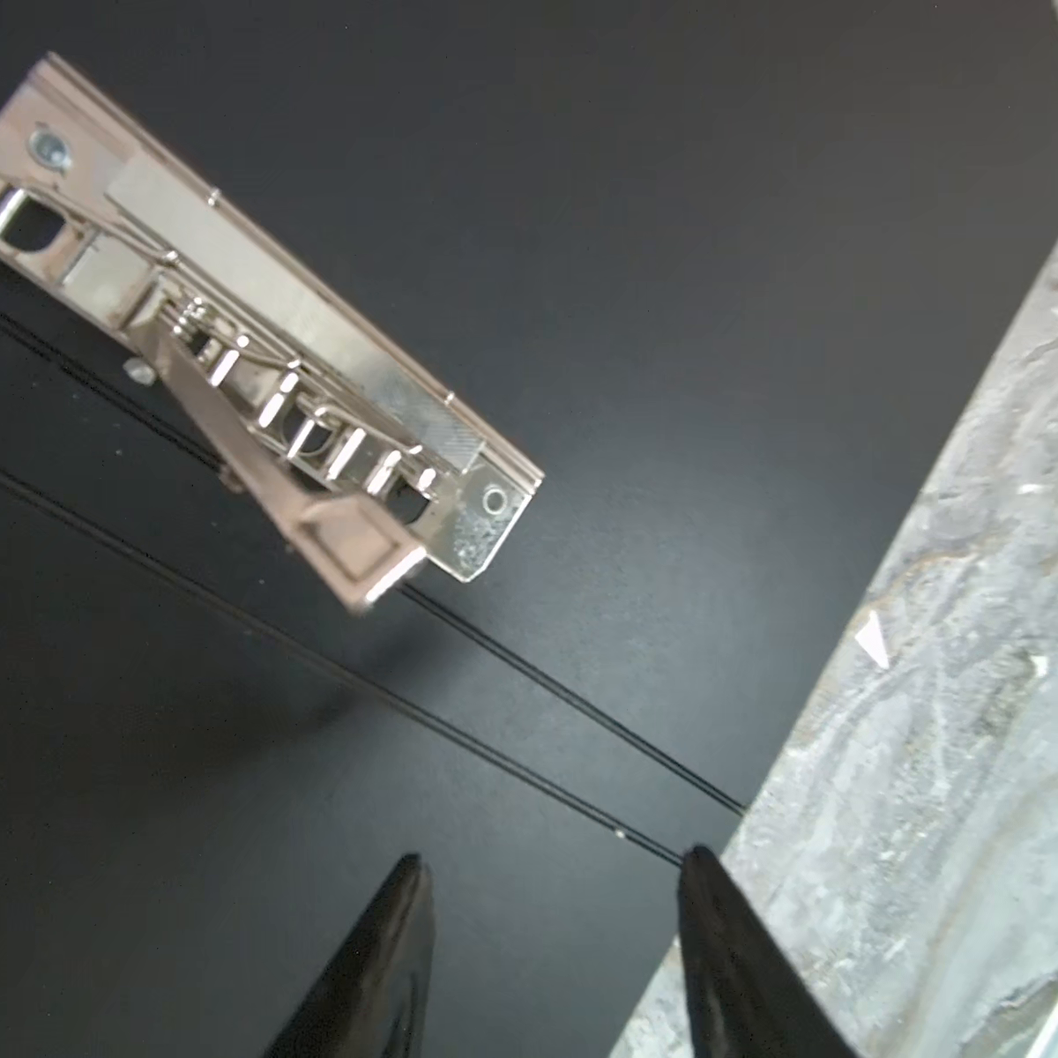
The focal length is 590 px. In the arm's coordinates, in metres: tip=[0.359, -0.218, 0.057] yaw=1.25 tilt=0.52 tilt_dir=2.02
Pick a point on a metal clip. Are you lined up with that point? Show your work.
Metal clip: pixel (333, 424)
Going straight down, the gripper lands at: (477, 765)
Gap right in the picture ≈ -0.027 m
Gap up in the picture ≈ 0.069 m
Picture right, in the arm's axes = (cos(yaw), sin(yaw)) = (cos(1.25), sin(1.25)) = (0.315, 0.949)
Picture up, in the arm's axes = (-sin(yaw), cos(yaw)) = (-0.949, 0.315)
Move = gap right × picture right + gap up × picture up = -0.027 × (0.315, 0.949) + 0.069 × (-0.949, 0.315) = (-0.074, -0.004) m
New position = tip + move = (0.359, -0.218) + (-0.074, -0.004) = (0.285, -0.222) m
Distance to move = √((-0.074)² + (-0.004)²) = 0.074 m
Lined up (within 0.02 m)? 0.074 ≥ 0.02, so no
